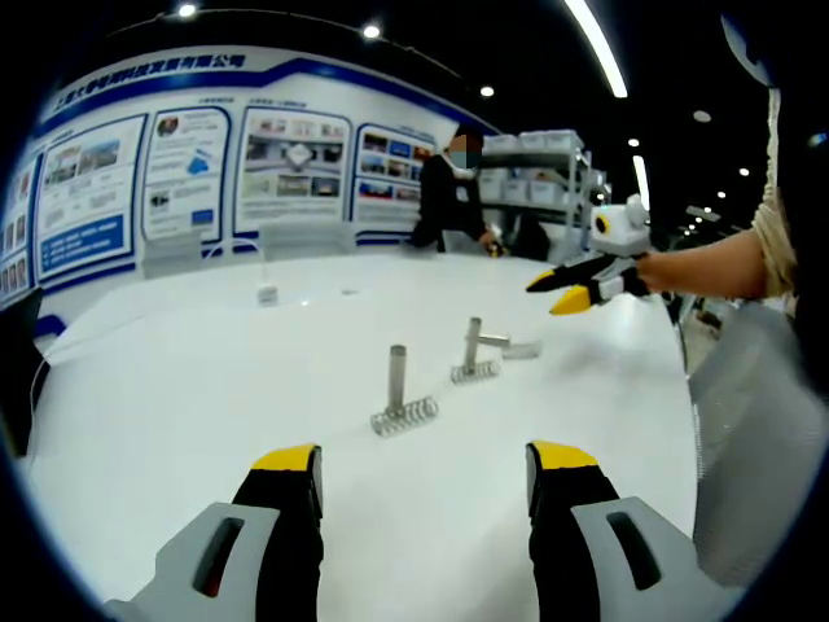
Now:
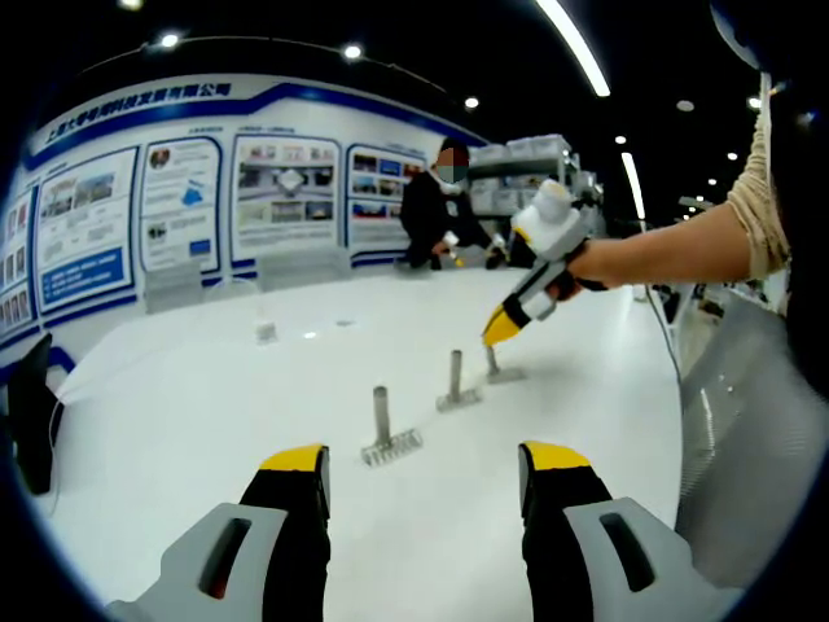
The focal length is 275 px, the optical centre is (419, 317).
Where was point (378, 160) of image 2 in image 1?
[389, 140]
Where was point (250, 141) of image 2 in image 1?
[261, 114]
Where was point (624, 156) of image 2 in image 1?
[636, 158]
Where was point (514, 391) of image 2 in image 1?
[529, 369]
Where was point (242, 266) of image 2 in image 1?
[245, 237]
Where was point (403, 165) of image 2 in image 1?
[413, 147]
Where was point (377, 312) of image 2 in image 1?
[383, 286]
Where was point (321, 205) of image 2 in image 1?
[328, 181]
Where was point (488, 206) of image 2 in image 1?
[496, 195]
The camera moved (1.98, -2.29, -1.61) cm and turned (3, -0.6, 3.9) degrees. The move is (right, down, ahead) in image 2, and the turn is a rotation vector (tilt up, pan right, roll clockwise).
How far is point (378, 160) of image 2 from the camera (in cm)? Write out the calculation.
In image 1: (389, 140)
Lens distortion: too large to triangulate
Depth ≈ 230.4 cm
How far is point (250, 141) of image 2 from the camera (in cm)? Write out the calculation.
In image 1: (261, 114)
Lens distortion: too large to triangulate
Depth ≈ 150.1 cm
